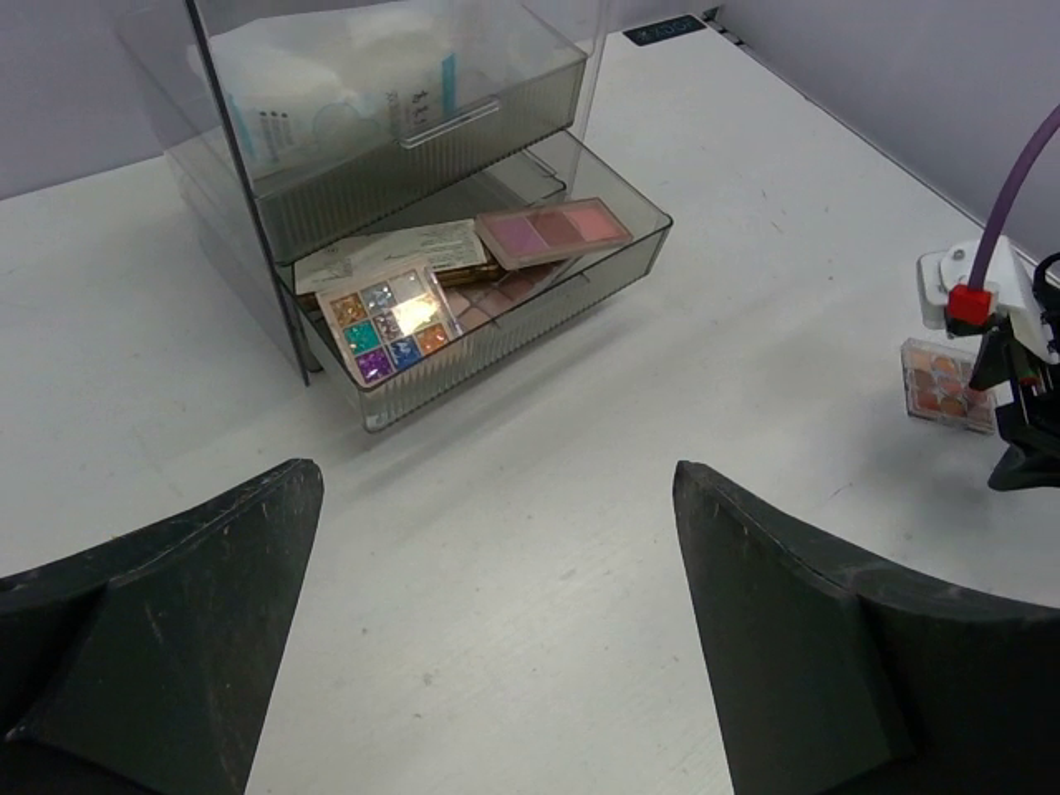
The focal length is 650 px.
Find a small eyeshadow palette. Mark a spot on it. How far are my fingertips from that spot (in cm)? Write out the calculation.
Where the fingertips would meet: at (494, 477), depth ~ 14.9 cm
Small eyeshadow palette: at (936, 371), depth ~ 51.3 cm
Forward = object depth - fingertip depth = 51.3 - 14.9 = 36.4 cm
Right of the fingertips ~ 33.9 cm
Down from the fingertips ~ -4.2 cm
Total distance = sqrt(forward**2 + right**2 + down**2) = sqrt(36.4**2 + 33.9**2 + (-4.2)**2) = 49.9 cm
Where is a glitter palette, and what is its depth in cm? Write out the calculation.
Pixel: (388, 323)
Edges: (338, 342), (443, 293)
Span in pixels = sqrt((443 - 338)**2 + (342 - 293)**2) = 116 px
Physical span ~ 7.0 cm
Depth = focal length * physical span / span in pixels = 650 * 7.0 / 116 = 39.2 cm
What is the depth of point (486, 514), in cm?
41.6
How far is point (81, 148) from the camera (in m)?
0.52
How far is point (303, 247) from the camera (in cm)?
37.1
